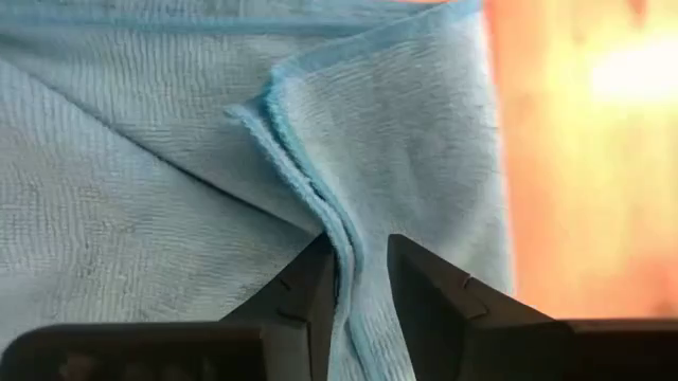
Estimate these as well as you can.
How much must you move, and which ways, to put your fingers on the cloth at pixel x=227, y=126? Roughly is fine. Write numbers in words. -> Two inches to the left / one inch up / one inch forward.
